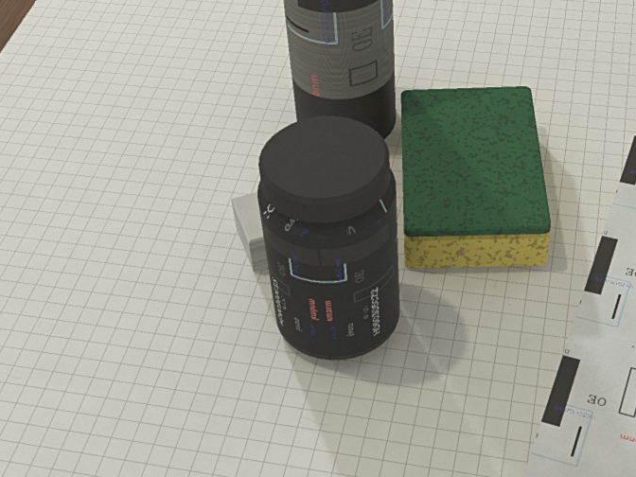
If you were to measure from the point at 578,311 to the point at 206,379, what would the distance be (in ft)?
0.618

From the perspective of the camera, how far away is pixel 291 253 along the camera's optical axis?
1.659ft

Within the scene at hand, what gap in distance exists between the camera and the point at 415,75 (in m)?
0.713

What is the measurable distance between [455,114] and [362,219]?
165mm

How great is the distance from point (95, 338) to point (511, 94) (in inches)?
10.54

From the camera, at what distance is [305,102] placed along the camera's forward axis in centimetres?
65.3

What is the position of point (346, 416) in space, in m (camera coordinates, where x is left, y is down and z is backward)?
(-0.014, 0.084, -0.536)

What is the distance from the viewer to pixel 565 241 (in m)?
0.605

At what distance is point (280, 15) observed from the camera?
2.520ft

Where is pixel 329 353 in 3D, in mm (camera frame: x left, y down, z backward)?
(-6, 55, -549)

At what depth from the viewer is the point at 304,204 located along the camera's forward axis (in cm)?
48.3

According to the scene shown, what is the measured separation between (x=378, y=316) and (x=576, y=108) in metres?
0.220

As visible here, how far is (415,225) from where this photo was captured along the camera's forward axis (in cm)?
57.8

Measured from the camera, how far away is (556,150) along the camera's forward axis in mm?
655

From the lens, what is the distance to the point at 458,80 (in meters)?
0.706

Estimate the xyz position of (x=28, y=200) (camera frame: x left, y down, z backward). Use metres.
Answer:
(0.167, -0.022, -0.658)
